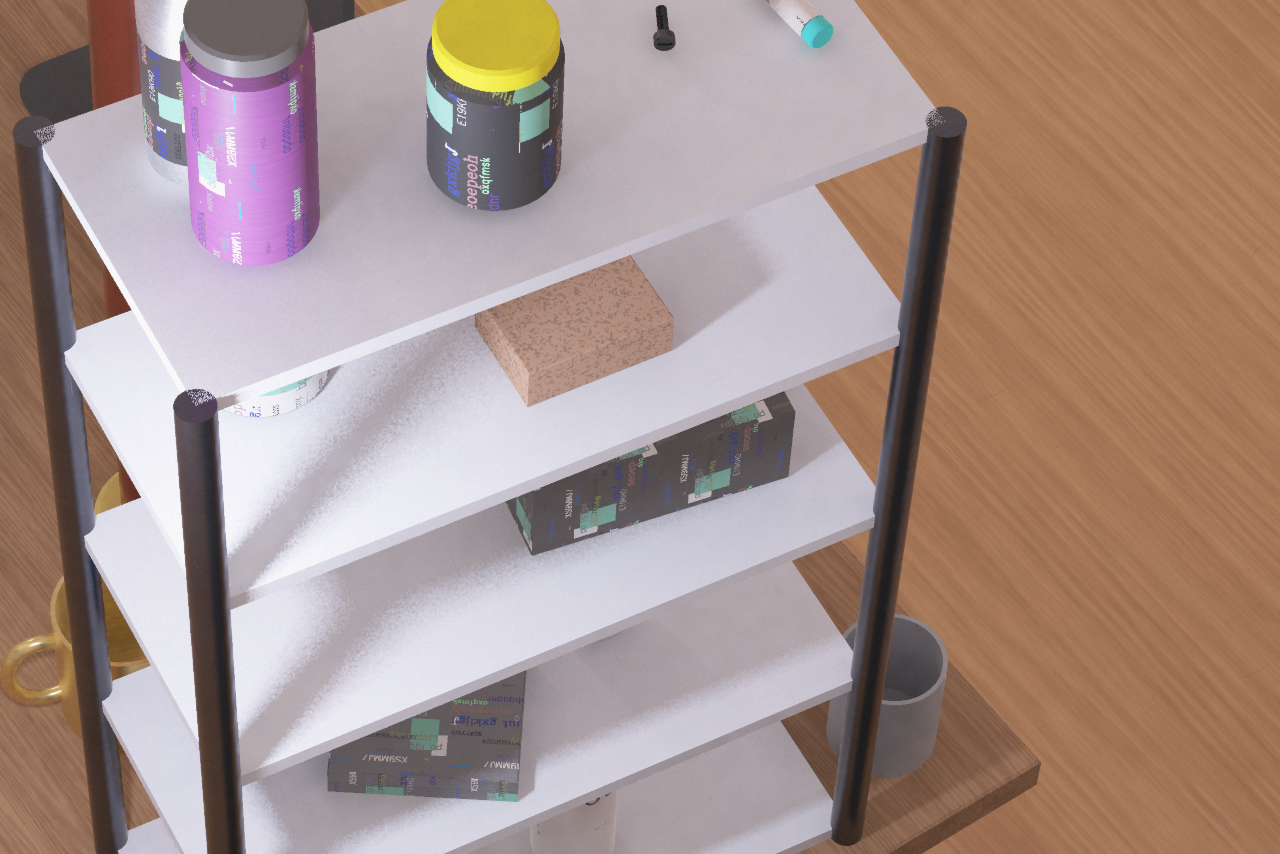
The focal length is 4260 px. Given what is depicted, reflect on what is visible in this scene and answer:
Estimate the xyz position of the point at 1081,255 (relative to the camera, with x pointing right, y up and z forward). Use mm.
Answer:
(424, 165, 4087)

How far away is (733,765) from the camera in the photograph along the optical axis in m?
2.714

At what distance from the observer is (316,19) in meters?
2.658

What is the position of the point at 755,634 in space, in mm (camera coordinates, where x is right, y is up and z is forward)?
(70, -126, 2576)

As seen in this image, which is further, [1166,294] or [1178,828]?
[1166,294]

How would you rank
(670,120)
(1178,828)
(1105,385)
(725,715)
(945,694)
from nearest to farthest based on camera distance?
(670,120) < (725,715) < (945,694) < (1178,828) < (1105,385)

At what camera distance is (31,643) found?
2660mm

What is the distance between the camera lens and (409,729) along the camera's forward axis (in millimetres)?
2497

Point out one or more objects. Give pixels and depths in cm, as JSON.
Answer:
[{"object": "bolt", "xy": [663, 32], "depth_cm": 218.8}]

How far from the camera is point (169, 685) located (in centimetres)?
233.7

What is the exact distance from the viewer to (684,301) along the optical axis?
7.569 ft

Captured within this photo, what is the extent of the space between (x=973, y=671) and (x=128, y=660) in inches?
47.45

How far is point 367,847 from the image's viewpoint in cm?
247.1

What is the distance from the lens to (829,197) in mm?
4120

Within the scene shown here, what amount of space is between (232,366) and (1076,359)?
6.703 feet

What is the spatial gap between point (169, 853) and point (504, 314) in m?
0.560

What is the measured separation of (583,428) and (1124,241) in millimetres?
1923

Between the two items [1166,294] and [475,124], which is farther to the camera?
[1166,294]
